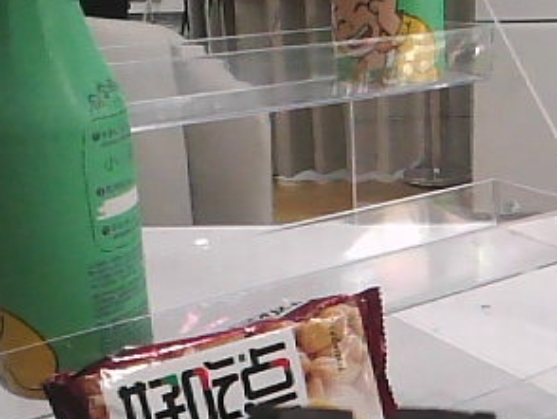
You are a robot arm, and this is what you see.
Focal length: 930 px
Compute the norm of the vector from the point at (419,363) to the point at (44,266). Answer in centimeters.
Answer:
32.8
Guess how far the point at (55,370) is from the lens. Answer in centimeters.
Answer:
37.5
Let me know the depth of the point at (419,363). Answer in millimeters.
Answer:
627
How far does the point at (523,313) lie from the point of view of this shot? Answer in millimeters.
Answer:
696
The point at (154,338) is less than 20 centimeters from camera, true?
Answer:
no
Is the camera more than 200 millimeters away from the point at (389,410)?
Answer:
yes
